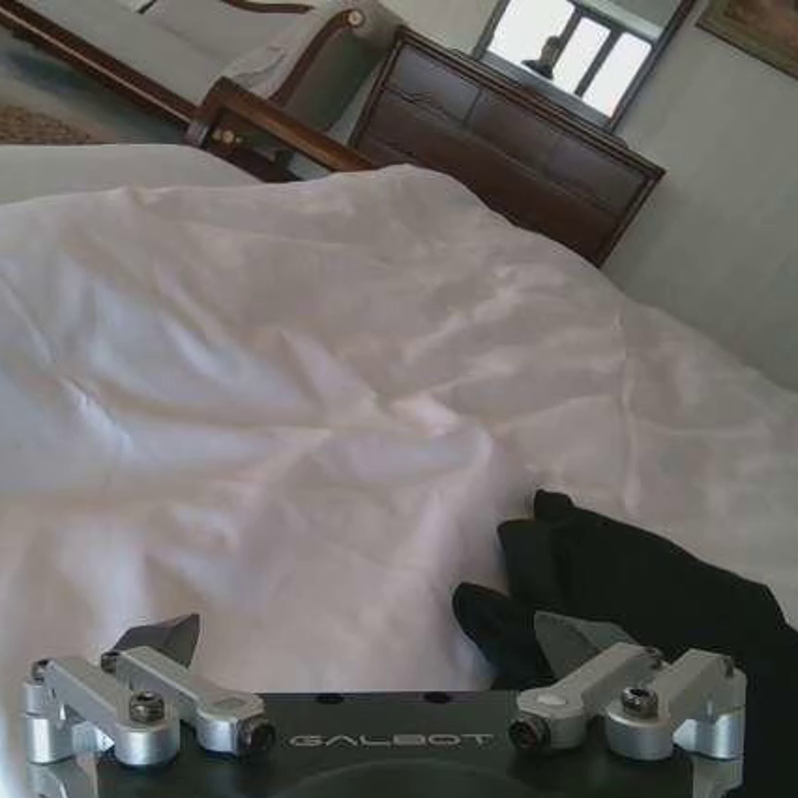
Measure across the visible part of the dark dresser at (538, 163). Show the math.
Actual span ≈ 111.9 cm
Endpoints: (375, 88), (638, 210)
Apparent span = √((638 - 375)² + (210 - 88)²) = 290 px
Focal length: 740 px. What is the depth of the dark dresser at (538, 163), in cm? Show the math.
Depth = focal length × actual span / apparent span = 740 × 111.9 / 290 = 285.5 cm
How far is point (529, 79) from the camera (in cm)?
310.4
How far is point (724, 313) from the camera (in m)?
3.229
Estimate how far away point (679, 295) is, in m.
3.257
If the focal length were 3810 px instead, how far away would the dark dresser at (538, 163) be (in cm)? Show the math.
Depth = focal length × actual span / apparent span = 3810 × 111.9 / 290 = 1470.1 cm
